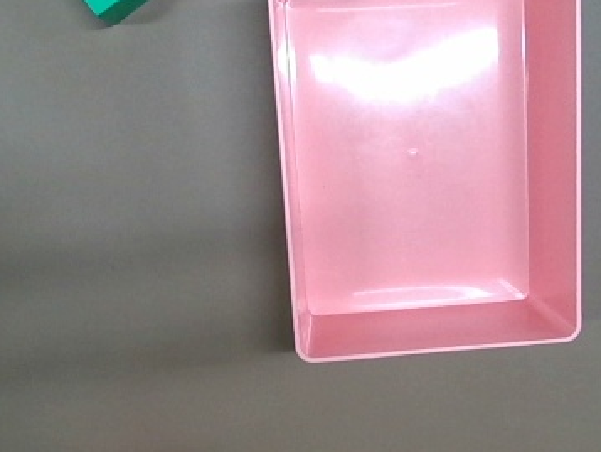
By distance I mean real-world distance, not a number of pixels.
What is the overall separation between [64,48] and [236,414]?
390mm

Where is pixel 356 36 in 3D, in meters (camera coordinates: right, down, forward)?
(0.051, -0.173, 0.599)

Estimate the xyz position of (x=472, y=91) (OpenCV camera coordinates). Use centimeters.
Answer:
(16.1, -12.5, 60.6)

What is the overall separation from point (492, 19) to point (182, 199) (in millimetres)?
333

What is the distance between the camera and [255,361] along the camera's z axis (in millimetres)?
657

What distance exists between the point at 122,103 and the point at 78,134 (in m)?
0.051

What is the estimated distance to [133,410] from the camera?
669 millimetres

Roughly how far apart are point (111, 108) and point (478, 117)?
1.124ft

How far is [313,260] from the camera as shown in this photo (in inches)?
25.18

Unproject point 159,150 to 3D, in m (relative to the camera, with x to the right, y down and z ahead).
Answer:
(-0.132, -0.070, 0.620)

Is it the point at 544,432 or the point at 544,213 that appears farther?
the point at 544,432

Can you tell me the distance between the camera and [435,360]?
65.4 cm

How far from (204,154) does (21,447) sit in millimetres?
363

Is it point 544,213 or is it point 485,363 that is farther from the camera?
point 485,363

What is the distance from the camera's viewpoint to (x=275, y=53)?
1.711 feet

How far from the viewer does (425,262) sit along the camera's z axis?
63.8 centimetres

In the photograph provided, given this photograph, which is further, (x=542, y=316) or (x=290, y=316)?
(x=290, y=316)

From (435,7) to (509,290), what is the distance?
0.281 metres

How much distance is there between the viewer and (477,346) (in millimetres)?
565

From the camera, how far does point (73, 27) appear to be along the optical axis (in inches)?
23.63

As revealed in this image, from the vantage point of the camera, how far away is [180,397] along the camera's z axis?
0.666 meters
